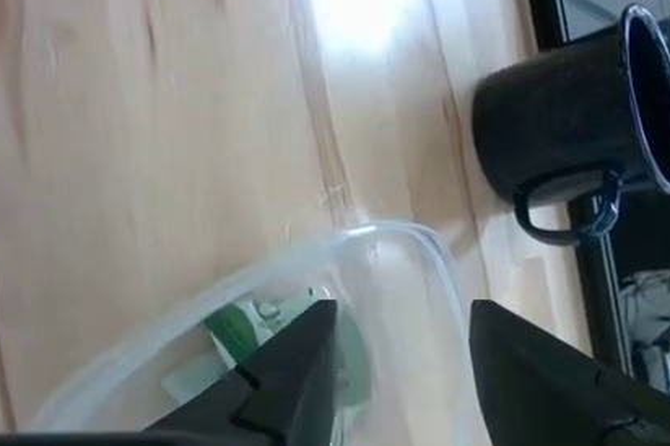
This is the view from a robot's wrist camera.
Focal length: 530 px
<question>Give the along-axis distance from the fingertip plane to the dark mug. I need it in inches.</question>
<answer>~7 inches</answer>
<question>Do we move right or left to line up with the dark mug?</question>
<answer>Right</answer>
